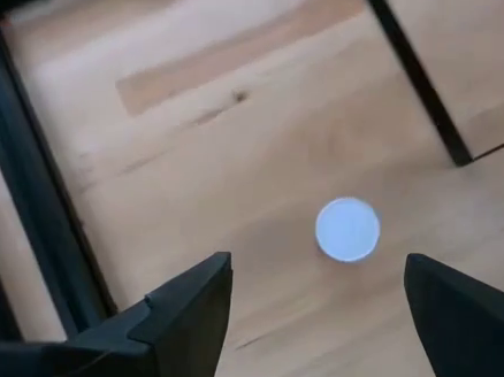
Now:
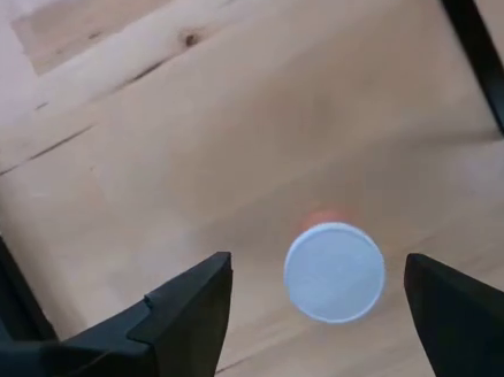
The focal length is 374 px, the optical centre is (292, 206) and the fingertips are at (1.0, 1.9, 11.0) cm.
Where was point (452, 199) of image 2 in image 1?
[423, 209]
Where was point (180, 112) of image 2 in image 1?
[230, 145]
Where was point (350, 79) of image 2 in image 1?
[350, 126]
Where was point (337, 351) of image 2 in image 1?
[345, 325]
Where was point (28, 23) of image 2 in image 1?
[128, 83]
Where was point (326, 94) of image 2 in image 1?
[333, 136]
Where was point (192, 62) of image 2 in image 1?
[241, 112]
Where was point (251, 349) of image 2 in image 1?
[275, 324]
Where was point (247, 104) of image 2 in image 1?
[278, 140]
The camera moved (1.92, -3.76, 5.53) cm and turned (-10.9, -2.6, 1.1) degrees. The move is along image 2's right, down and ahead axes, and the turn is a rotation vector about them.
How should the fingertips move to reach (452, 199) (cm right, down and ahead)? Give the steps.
Same point in image 1: (423, 209)
Lens distortion: small
Without the rotation = (423, 209) rotated by (10.9, 2.6, -1.1) degrees = (444, 134)
Shift in y = 134 − 199 = -65 px
Pixels from centre = 134 − 206 = -72 px
Depth = (focal length × move down − pixels from centre × move ahead) ÷ shift = (374 × (-3.76) − (-72) × 5.53) ÷ (-65) = (-1406.24 − (-398.16)) ÷ (-65) = -1008.08 ÷ (-65) = 15.5 cm
Right of the camera = (x − centre x) × depth ÷ focal length = (452 − 292) × 15.5 ÷ 374 = 6.6 cm
Down from the camera = (y − centre y) × depth ÷ focal length = (199 − 206) × 15.5 ÷ 374 = -0.3 cm
Offset = (right, down, depth) − fingertips = (6.6, -0.3, 15.5) − (1.0, 1.9, 11.0) = (5.6, -2.2, 4.5) cm
Between the fingers? no
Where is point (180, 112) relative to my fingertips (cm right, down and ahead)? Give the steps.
Same point in image 1: (230, 145)
Lens distortion: small
Without the rotation = (230, 145) rotated by (10.9, 2.6, -1.1) degrees = (243, 70)
Shift in x = 243 − 180 = 63 px
Pixels from centre = 243 − 292 = -49 px
Depth = (focal length × move right − pixels from centre × move ahead) ÷ shift = (374 × 1.92 − (-49) × 5.53) ÷ 63 = (718.08 − (-270.97)) ÷ 63 = 989.05 ÷ 63 = 15.7 cm
Right of the camera = (x − centre x) × depth ÷ focal length = (180 − 292) × 15.7 ÷ 374 = -4.7 cm
Down from the camera = (y − centre y) × depth ÷ focal length = (112 − 206) × 15.7 ÷ 374 = -3.9 cm
Offset = (right, down, depth) − fingertips = (-4.7, -3.9, 15.7) − (1.0, 1.9, 11.0) = (-5.7, -5.8, 4.7) cm
Between the fingers? no
